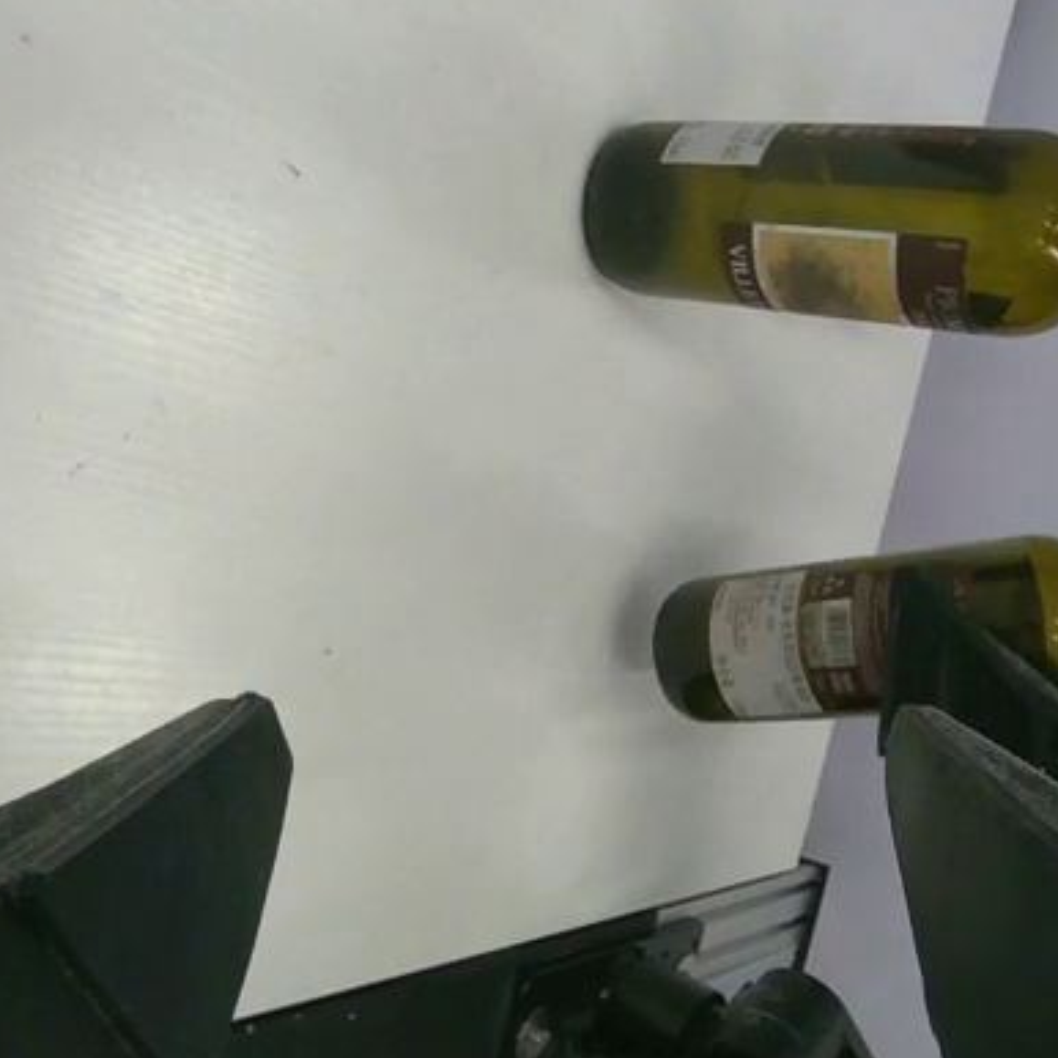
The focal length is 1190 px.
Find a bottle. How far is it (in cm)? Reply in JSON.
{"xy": [938, 226], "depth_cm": 42.3}
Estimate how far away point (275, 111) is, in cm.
37.1
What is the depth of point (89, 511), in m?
0.350
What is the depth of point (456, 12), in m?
0.423
